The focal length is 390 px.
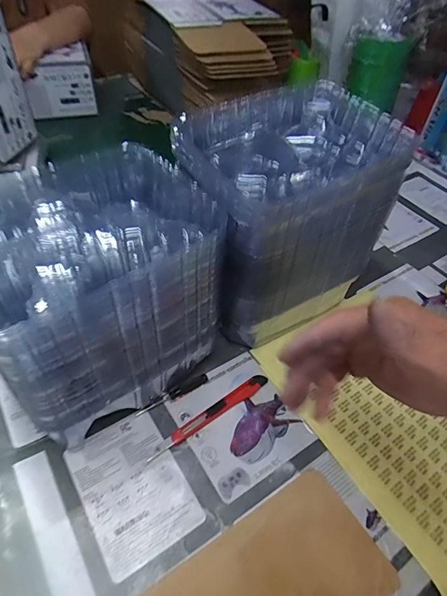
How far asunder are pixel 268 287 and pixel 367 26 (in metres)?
0.61

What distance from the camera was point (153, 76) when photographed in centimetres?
92.0

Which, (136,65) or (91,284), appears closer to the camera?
(91,284)

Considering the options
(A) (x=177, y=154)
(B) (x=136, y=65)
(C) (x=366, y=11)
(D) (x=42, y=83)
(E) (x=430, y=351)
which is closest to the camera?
(E) (x=430, y=351)

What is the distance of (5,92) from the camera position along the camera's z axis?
0.56m

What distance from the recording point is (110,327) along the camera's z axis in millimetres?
290

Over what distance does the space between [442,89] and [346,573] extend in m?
0.86

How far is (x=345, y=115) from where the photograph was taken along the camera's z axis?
1.416ft

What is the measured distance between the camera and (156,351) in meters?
0.35

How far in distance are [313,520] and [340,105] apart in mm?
427

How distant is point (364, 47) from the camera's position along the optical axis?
0.72 meters

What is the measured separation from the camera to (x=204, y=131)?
40.7cm

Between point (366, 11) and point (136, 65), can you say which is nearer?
point (366, 11)

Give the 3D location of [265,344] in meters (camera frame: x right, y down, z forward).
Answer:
(0.052, 0.058, 0.476)

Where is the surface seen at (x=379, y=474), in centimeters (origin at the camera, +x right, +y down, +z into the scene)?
(15.4, 17.5, 38.2)

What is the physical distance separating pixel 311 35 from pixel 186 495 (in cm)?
99.3

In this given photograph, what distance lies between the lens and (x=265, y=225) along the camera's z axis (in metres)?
0.32

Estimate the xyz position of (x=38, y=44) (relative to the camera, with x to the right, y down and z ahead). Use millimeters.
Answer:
(-397, -545, 828)

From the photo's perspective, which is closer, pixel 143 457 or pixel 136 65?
pixel 143 457

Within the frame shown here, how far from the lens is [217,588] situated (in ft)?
1.04

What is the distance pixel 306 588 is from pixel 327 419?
6.03 inches

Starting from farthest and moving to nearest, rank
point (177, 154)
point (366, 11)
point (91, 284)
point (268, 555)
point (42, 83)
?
point (42, 83), point (366, 11), point (177, 154), point (268, 555), point (91, 284)

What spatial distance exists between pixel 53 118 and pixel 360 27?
2.161 ft
